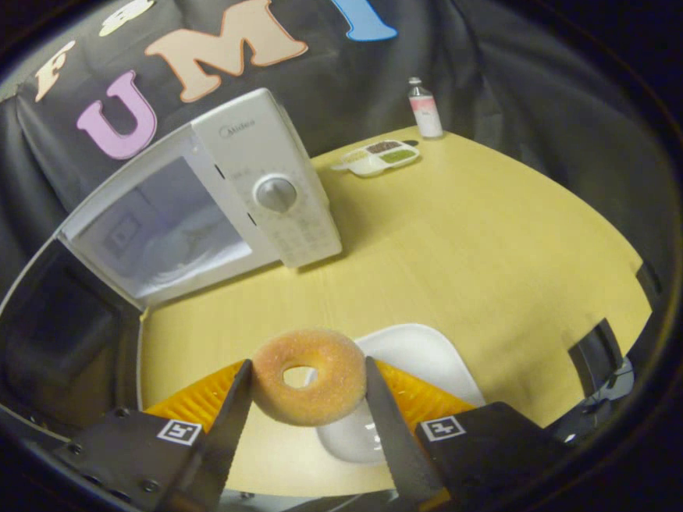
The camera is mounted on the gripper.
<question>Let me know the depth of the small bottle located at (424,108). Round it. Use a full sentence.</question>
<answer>As far as I can tell, the small bottle located at (424,108) is 18 in from the camera.</answer>
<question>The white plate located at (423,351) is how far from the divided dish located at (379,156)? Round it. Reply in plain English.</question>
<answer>Straight-line distance, the divided dish located at (379,156) to the white plate located at (423,351): 18 in.</answer>
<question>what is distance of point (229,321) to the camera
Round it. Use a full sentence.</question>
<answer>The range from the camera to point (229,321) is 12 in.</answer>
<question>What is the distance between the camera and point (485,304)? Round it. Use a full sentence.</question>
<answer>Along the camera's viewing axis, point (485,304) is 9 in out.</answer>
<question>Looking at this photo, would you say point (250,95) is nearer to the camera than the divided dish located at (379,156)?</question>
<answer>yes</answer>
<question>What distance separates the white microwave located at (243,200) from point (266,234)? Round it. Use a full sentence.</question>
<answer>The vector from the white microwave located at (243,200) to point (266,234) has a length of 2 in.</answer>
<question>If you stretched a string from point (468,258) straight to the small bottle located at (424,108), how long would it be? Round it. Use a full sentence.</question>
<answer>A string stretched from point (468,258) to the small bottle located at (424,108) would measure 17 in.</answer>
